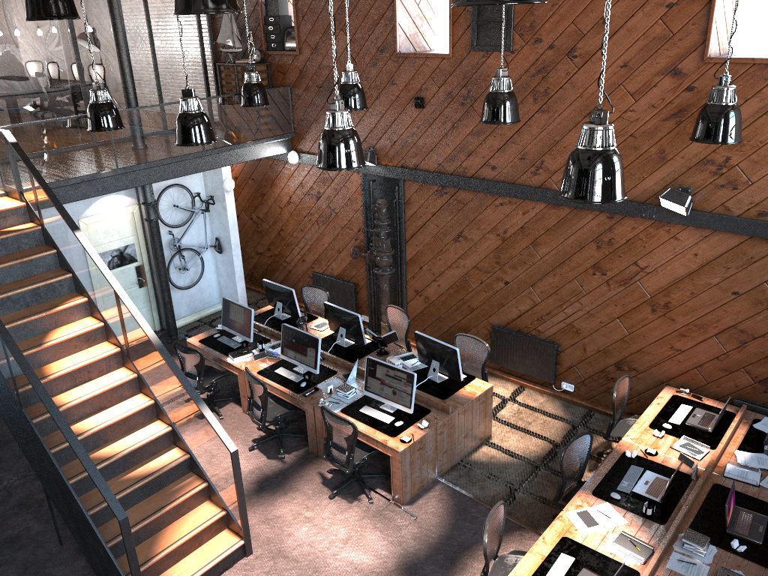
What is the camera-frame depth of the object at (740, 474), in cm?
645.4
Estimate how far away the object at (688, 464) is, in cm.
656.3
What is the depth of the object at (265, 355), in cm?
899.9
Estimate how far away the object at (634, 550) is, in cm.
563.4
